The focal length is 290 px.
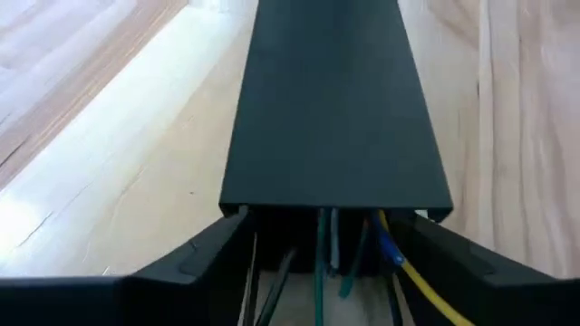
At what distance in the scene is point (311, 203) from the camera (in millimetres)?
84

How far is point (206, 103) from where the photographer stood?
0.594ft

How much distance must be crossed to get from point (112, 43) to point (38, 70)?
4.9 cm

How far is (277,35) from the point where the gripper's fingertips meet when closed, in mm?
79

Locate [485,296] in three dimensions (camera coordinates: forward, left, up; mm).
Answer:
(57, -38, -25)

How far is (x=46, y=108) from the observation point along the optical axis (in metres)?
0.179

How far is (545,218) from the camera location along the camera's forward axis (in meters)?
0.149

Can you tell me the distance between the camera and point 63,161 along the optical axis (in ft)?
0.530

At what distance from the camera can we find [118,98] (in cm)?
18.3

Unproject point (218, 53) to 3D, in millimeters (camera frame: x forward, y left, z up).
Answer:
(202, 51, 77)

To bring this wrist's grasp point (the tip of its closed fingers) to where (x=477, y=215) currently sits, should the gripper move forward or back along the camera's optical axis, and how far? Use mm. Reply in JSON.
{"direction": "forward", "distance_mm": 39}

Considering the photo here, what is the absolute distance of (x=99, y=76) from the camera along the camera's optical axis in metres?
0.191

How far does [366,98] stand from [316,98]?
1.8 centimetres

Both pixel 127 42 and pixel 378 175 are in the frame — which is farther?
pixel 127 42

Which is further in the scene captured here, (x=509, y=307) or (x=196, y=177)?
(x=196, y=177)

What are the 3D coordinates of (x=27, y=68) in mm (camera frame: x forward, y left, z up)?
(193, 176, 65)

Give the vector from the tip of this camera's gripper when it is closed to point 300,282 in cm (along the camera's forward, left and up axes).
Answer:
(1.8, 0.7, -3.2)

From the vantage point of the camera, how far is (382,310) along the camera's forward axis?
4.87 inches

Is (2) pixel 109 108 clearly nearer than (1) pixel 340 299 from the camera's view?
No

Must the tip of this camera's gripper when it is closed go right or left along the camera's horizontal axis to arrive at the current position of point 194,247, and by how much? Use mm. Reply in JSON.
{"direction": "left", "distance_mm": 34}

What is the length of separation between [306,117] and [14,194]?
0.531 ft

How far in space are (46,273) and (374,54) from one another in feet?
0.574

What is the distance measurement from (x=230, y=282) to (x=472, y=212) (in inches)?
5.15

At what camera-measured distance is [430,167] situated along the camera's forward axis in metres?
0.090

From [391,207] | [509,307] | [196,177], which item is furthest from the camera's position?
[196,177]

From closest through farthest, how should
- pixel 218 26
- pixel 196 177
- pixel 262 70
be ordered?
pixel 262 70
pixel 196 177
pixel 218 26

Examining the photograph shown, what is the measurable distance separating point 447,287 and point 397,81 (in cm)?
7.5
